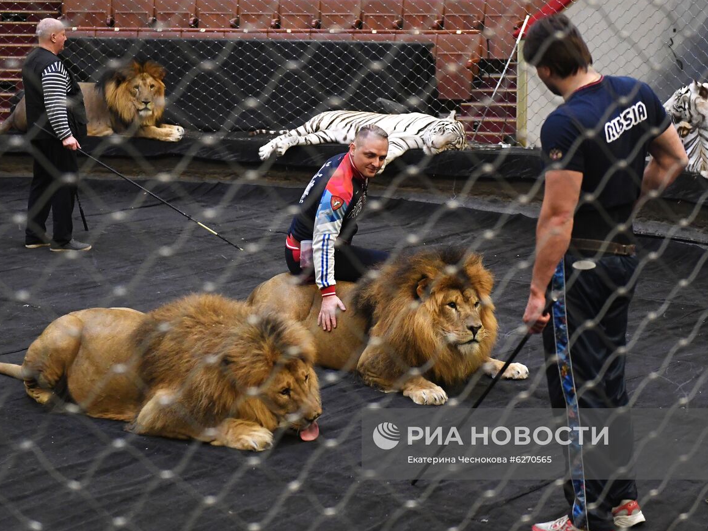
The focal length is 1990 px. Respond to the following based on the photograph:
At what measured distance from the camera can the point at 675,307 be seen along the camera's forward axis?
27.9ft

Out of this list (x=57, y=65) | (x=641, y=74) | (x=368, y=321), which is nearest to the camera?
(x=368, y=321)

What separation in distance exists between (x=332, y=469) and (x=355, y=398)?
1064 millimetres

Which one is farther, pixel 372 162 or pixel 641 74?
pixel 641 74

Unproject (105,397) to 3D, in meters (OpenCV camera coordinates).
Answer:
(-0.76, 0.40, 6.10)

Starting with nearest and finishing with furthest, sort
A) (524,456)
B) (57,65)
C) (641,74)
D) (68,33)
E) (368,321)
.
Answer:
1. (524,456)
2. (368,321)
3. (57,65)
4. (641,74)
5. (68,33)

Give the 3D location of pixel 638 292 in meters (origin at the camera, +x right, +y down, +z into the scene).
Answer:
(1.29, 0.12, 9.04)

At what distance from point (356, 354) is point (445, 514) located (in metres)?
1.74

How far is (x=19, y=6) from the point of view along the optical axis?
18.4m

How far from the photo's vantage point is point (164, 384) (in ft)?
19.2

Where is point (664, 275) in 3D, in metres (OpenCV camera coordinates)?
(1.49, 0.05, 9.53)

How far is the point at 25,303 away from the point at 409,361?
9.11 feet

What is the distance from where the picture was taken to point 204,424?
575 cm

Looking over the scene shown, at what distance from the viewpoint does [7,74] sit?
16.4m

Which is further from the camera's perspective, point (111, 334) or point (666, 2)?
point (666, 2)

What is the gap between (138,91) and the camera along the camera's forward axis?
14665 mm

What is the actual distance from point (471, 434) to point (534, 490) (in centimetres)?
71

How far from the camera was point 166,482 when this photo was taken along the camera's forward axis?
5.29 meters

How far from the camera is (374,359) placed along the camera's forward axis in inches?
262

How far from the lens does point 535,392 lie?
6630 millimetres

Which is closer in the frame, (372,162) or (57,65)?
(372,162)

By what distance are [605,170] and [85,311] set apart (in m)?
2.58

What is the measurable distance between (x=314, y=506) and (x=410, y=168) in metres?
1.64
